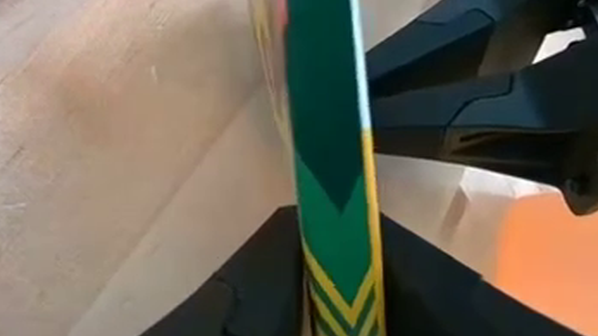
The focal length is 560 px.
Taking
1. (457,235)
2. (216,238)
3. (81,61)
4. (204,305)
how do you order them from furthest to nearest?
(457,235) → (216,238) → (81,61) → (204,305)

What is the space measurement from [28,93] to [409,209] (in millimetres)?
124

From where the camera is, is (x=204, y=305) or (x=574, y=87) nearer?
(x=204, y=305)

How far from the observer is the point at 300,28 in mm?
69

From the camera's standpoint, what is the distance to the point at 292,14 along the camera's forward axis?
0.225 feet

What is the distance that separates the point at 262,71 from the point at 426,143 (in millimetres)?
46

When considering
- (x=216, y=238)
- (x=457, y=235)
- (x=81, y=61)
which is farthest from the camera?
(x=457, y=235)

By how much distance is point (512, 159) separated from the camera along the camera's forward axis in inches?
5.86

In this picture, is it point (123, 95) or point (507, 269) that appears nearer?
point (123, 95)

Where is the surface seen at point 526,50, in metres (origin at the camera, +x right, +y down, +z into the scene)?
(0.062, -0.032, 0.154)

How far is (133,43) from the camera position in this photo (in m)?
0.118

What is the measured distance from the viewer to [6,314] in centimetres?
10.0

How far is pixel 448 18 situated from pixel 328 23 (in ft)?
0.267

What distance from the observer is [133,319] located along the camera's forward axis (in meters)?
0.118

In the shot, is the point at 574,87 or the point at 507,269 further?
the point at 507,269

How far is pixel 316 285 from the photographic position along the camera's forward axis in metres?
0.077

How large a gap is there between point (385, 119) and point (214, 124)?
0.042m

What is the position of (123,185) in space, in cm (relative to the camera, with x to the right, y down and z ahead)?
(-3.7, 0.4, 11.7)

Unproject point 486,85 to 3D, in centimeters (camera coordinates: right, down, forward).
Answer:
(4.5, -2.0, 13.4)

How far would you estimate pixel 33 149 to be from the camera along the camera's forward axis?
10.4 centimetres

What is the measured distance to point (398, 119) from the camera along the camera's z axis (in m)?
0.139

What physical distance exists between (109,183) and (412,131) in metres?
0.073
